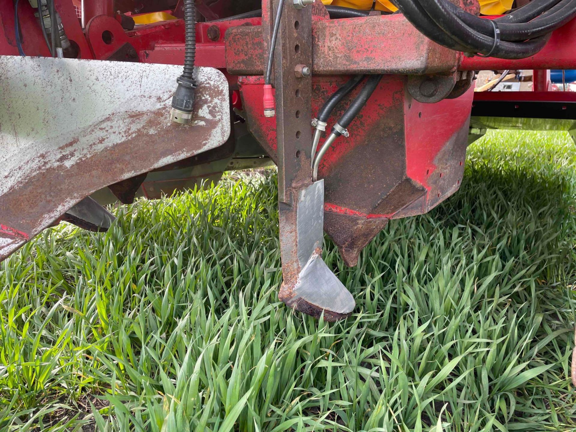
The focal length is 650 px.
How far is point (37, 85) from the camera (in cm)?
117.9
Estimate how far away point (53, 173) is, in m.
1.19
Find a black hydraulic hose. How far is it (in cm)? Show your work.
Pixel: (330, 8)
Endpoints: (208, 21), (369, 11)
Apparent span = √((369 − 208)² + (21 − 11)²) = 161 px
Physical span ≈ 35.0 cm
Depth = focal length × physical span / apparent span = 650 × 35.0 / 161 = 141.3 cm
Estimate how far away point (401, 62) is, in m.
1.17
